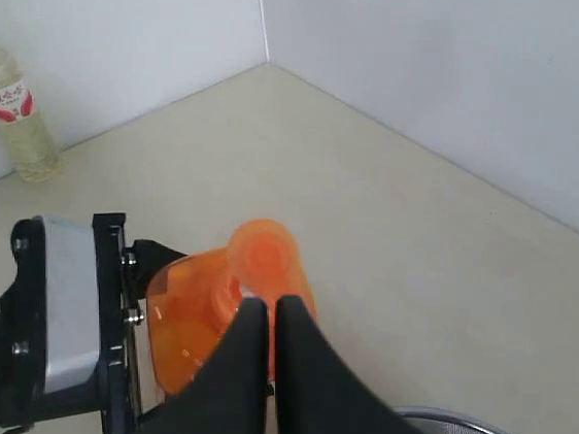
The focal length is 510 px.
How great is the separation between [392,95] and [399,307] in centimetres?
31.3

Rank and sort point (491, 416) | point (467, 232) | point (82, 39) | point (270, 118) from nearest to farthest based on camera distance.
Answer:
point (491, 416) → point (467, 232) → point (82, 39) → point (270, 118)

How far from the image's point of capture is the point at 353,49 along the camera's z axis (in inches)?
27.95

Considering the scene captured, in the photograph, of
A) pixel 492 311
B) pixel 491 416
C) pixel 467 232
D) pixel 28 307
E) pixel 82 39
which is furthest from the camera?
pixel 82 39

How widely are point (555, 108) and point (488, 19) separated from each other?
109 mm

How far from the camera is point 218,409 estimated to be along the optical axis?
0.237 feet

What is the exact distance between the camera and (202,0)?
30.14 inches

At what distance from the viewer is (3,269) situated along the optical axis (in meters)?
0.624

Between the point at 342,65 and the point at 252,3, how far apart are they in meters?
0.202

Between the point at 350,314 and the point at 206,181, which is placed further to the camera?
the point at 206,181

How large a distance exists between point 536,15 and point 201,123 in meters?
0.525

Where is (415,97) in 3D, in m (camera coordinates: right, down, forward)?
(0.162, -0.154, 0.656)

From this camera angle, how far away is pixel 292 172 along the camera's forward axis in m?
0.701

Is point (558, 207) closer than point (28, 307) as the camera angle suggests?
No

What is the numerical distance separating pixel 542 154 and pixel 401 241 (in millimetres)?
171

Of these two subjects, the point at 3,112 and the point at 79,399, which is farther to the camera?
the point at 3,112

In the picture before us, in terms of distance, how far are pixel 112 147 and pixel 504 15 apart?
0.589m

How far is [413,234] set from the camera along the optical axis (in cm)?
58.8

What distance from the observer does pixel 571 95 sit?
477 millimetres

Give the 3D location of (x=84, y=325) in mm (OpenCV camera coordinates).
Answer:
(-95, 50, 237)

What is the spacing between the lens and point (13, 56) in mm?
653

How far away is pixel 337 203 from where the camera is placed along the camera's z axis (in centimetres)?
64.4

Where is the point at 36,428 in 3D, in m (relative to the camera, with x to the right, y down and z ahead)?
(-0.229, 0.191, 0.465)
